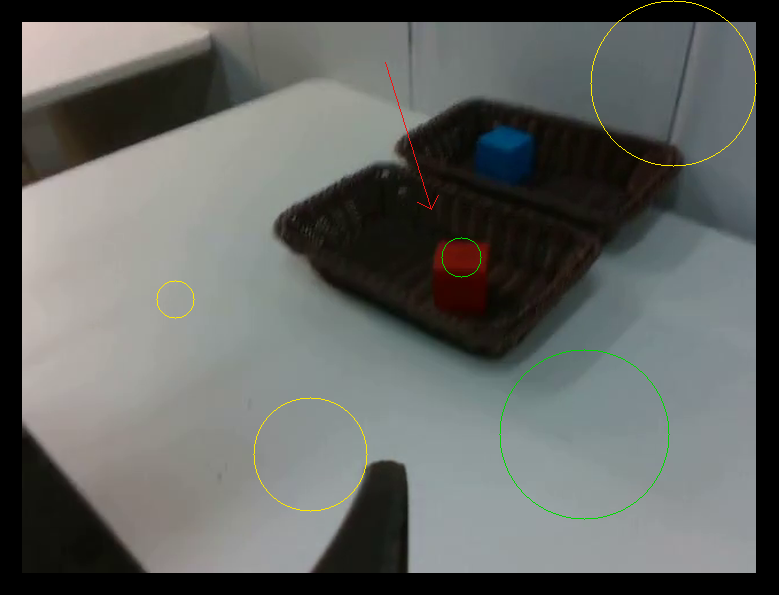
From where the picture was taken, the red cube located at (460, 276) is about 0.63 m away.
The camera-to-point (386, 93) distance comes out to 1.09 m.
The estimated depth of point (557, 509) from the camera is 0.51 m.
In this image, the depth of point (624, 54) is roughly 0.79 m.
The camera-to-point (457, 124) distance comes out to 0.89 m.
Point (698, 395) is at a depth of 0.59 m.
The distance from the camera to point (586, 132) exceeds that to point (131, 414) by 0.24 m.
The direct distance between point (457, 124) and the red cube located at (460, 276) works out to 0.33 m.
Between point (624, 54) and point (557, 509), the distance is 0.54 m.
